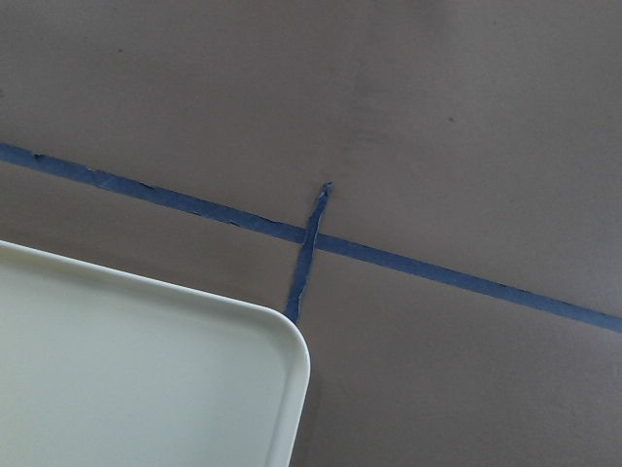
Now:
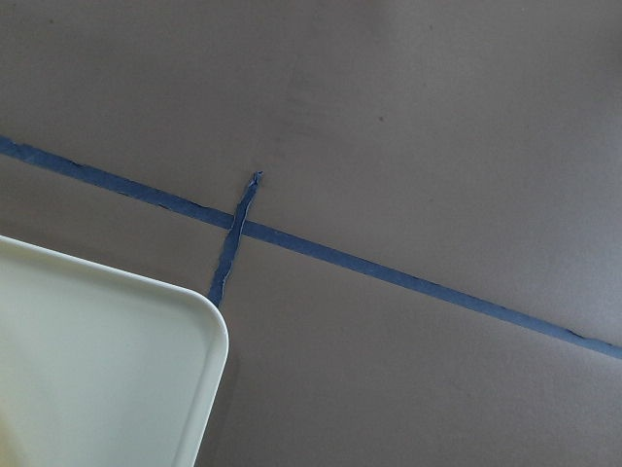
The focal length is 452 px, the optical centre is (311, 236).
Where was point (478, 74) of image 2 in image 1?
[550, 66]
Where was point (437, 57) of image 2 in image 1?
[504, 52]
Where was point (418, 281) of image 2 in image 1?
[506, 289]
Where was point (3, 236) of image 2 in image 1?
[82, 261]
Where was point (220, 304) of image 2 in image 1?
[297, 321]
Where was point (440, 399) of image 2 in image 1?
[542, 419]
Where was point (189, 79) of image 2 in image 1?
[252, 94]
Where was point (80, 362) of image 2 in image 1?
[160, 388]
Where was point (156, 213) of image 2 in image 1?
[228, 231]
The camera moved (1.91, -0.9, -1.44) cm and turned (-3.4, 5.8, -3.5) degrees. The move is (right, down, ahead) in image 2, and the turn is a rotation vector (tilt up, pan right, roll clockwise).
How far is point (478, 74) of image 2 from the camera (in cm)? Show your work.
Same point in image 1: (550, 66)
Lens distortion: small
With the camera's turn undone = (550, 66) rotated by (3.4, -5.8, 3.5) degrees = (509, 57)
Disparity in x = 509 - 478 = 31 px
Pixels from centre = 509 - 311 = 198 px
Depth = (focal length * move right - pixels from centre * move ahead) / disparity = (452 * 1.91 - 198 * (-1.44)) / 31 = (863.32 - (-285.12)) / 31 = 1148.44 / 31 = 37.0 cm
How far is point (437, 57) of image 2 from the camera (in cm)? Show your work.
Same point in image 1: (504, 52)
Lens distortion: small
With the camera's turn undone = (504, 52) rotated by (3.4, -5.8, 3.5) degrees = (467, 39)
Disparity in x = 467 - 437 = 30 px
Pixels from centre = 467 - 311 = 156 px
Depth = (focal length * move right - pixels from centre * move ahead) / disparity = (452 * 1.91 - 156 * (-1.44)) / 30 = (863.32 - (-224.64)) / 30 = 1087.96 / 30 = 36.3 cm
